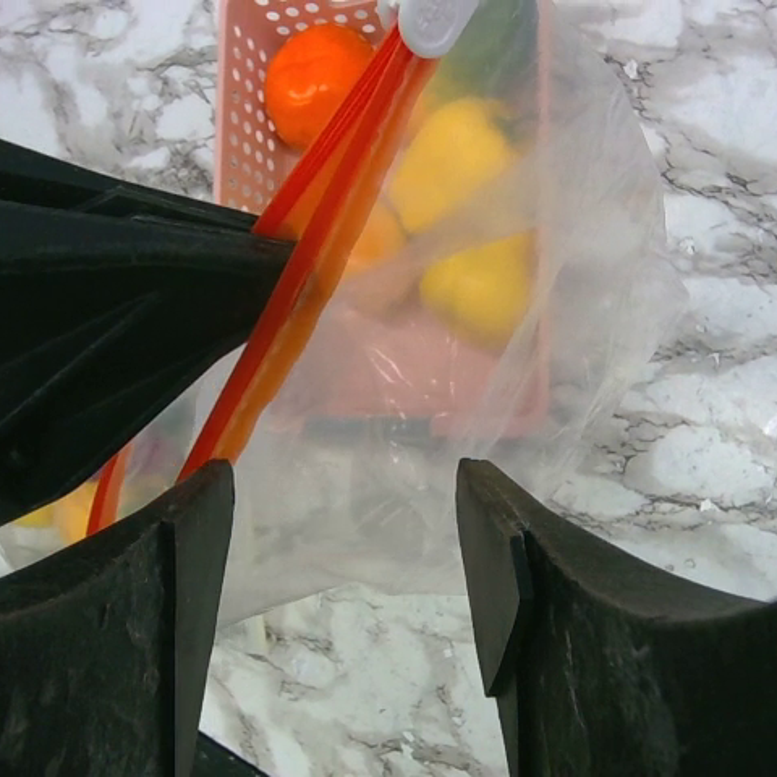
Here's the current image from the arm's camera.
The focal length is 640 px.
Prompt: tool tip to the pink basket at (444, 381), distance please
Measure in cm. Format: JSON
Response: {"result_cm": 27.7}

